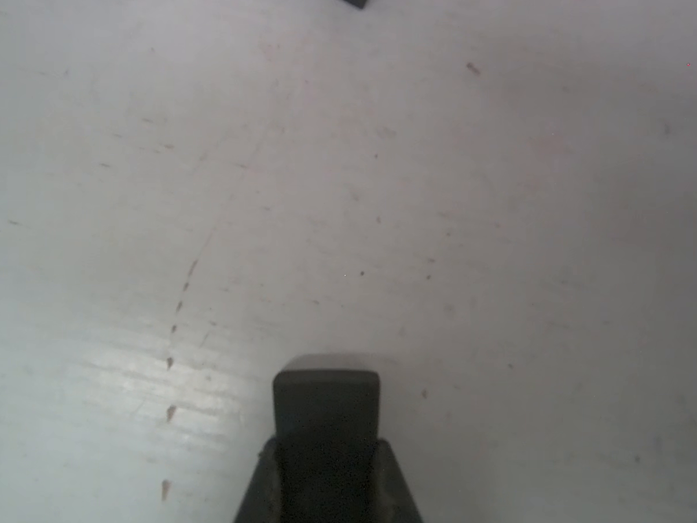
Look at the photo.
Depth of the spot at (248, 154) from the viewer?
0.093 m.

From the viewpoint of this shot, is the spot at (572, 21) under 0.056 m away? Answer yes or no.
No.

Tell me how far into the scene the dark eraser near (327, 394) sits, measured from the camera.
0.088 m.

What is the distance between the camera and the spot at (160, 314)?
0.096 m.

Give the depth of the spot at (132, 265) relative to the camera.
0.094 m.

